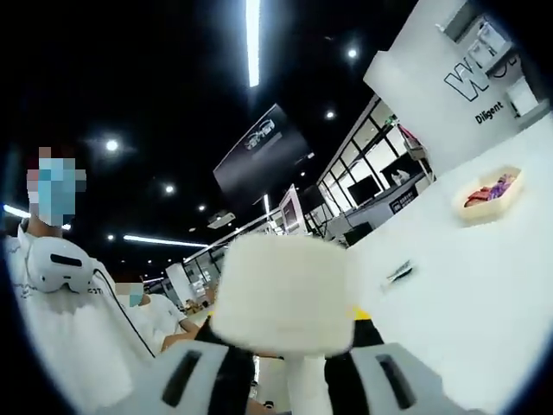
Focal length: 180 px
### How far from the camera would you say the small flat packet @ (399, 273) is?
About 0.257 m from the camera.

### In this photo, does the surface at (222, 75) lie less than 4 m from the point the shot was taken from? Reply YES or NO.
YES.

